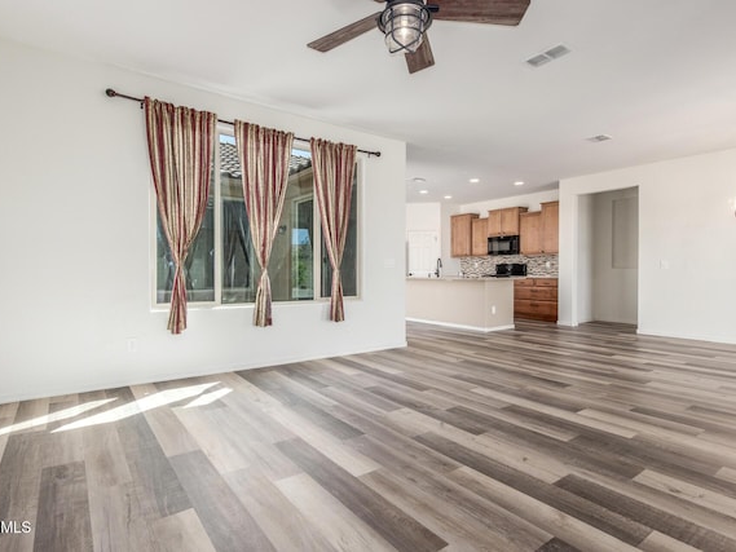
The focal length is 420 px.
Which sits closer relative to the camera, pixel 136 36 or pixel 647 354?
pixel 136 36

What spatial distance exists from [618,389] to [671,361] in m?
1.79

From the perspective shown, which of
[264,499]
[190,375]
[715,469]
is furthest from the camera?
[190,375]

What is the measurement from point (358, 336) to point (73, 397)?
3.01 metres

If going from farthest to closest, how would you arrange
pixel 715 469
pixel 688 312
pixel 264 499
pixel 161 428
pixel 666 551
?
pixel 688 312, pixel 161 428, pixel 715 469, pixel 264 499, pixel 666 551

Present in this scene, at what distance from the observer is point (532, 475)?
2.21 m

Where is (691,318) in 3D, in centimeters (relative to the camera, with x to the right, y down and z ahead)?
(495, 65, 665)

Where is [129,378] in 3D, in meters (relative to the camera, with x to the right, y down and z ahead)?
(-2.13, 0.91, 3.69)

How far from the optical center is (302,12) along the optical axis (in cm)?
292

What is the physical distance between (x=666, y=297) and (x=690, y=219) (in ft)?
4.14

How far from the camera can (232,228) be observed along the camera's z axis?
4345 mm

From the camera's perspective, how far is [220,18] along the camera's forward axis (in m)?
2.96

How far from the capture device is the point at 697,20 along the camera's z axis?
302 centimetres

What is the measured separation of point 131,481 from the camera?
6.77ft

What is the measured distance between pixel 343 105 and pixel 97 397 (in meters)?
3.62

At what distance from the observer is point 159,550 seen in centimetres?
156

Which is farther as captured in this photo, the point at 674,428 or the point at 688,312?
the point at 688,312

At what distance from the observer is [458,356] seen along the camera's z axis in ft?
17.1

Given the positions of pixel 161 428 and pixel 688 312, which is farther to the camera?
pixel 688 312

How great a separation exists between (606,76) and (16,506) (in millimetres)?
5115

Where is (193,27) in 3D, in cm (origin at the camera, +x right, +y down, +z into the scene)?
(-129, -183, 305)

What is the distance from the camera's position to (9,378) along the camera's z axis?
3.20 metres

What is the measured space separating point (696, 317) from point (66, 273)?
816 centimetres
